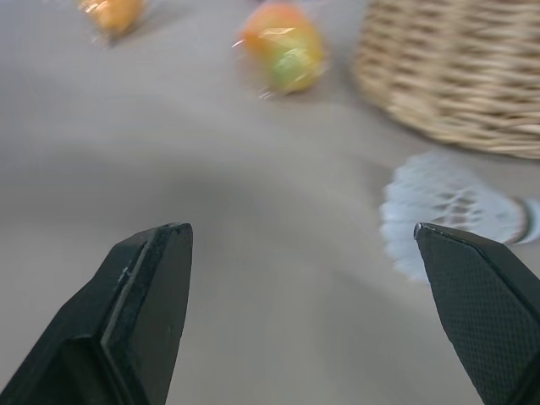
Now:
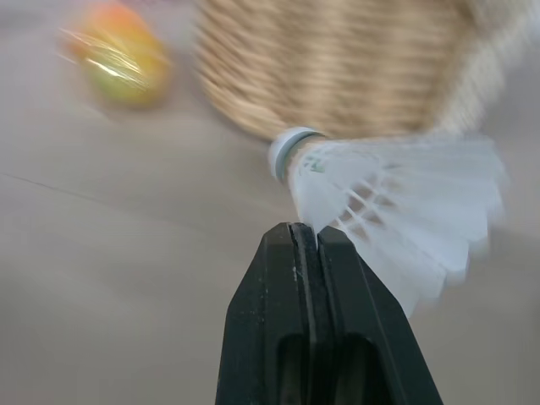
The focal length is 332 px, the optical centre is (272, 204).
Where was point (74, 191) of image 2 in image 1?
[255, 159]
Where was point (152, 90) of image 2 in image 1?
[311, 79]
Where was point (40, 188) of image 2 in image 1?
[228, 153]
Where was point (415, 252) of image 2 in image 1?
out of view
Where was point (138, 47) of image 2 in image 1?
[304, 41]
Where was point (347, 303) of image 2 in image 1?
on the gripper
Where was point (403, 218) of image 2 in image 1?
out of view
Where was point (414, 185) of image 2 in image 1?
out of view
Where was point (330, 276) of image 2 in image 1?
on the gripper
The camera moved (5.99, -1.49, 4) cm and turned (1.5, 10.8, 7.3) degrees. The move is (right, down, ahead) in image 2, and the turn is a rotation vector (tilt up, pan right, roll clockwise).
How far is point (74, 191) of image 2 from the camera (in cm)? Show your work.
Match in image 1: (255, 159)
Lens distortion: small
Corrected for the turn = (255, 159) rotated by (-1.5, -10.8, -7.3) degrees = (186, 173)
Disparity in x = 186 - 74 = 112 px
Pixels from centre = 186 - 272 = -86 px
Depth = (focal length * move right - pixels from centre * move ahead) / disparity = (332 * 5.99 - (-86) * 4) / 112 = (1988.68 - (-344)) / 112 = 2332.68 / 112 = 20.8 cm
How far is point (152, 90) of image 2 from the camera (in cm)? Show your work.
Match in image 1: (311, 79)
Lens distortion: small
Corrected for the turn = (311, 79) rotated by (-1.5, -10.8, -7.3) degrees = (233, 89)
Disparity in x = 233 - 152 = 81 px
Pixels from centre = 233 - 272 = -39 px
Depth = (focal length * move right - pixels from centre * move ahead) / disparity = (332 * 5.99 - (-39) * 4) / 81 = (1988.68 - (-156)) / 81 = 2144.68 / 81 = 26.5 cm
